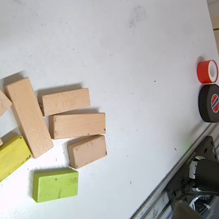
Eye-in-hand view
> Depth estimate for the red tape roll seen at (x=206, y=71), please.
0.53 m
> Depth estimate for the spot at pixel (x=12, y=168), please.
0.23 m
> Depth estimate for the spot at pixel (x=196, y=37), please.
0.54 m
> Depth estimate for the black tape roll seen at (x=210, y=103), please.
0.54 m
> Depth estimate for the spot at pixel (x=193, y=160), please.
0.50 m
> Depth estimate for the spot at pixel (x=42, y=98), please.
0.25 m
